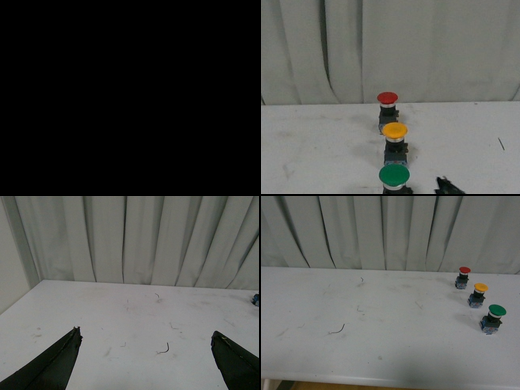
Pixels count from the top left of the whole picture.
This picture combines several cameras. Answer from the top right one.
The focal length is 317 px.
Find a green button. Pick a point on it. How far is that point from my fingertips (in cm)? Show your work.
Where the fingertips would meet: pixel (411, 191), depth ≈ 10.0 cm
Green button: pixel (393, 182), depth ≈ 38.6 cm
Ahead = object depth - fingertip depth = 38.6 - 10.0 = 28.6 cm
Right of the fingertips ≈ 0.1 cm
Down from the fingertips ≈ 5.3 cm
Total distance = √(ahead² + right² + down²) = √(28.6² + 0.1² + 5.3²) = 29.1 cm
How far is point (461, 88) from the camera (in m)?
0.68
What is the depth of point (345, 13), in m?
0.58
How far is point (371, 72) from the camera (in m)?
0.66
